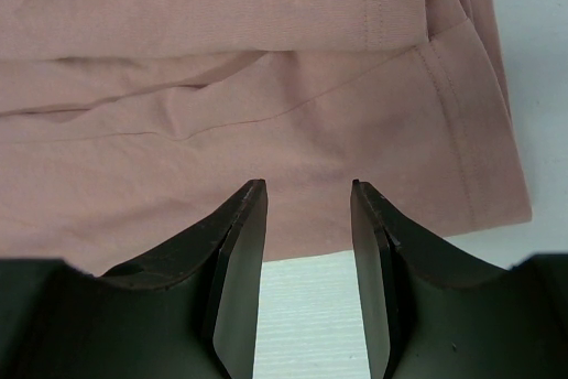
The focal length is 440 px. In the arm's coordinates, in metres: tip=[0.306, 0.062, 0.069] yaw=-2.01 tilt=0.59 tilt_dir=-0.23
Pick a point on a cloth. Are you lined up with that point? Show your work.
Cloth: at (182, 32)
Spot straight below the gripper: (328, 133)
Offset right in the image ~ -0.071 m
Offset up in the image ~ 0.050 m
Image right, in the arm's axes = (cos(yaw), sin(yaw)) = (cos(-2.01), sin(-2.01)) = (-0.425, -0.905)
Image up, in the arm's axes = (-sin(yaw), cos(yaw)) = (0.905, -0.425)
Move = offset right * image right + offset up * image up = -0.071 * (-0.425, -0.905) + 0.050 * (0.905, -0.425) = (0.075, 0.043) m
New position = tip + move = (0.306, 0.062) + (0.075, 0.043) = (0.381, 0.105) m
Length of the move = sqrt(0.075**2 + 0.043**2) = 0.086 m
Lined up (within 0.02 m)? 0.086 >= 0.02, so no
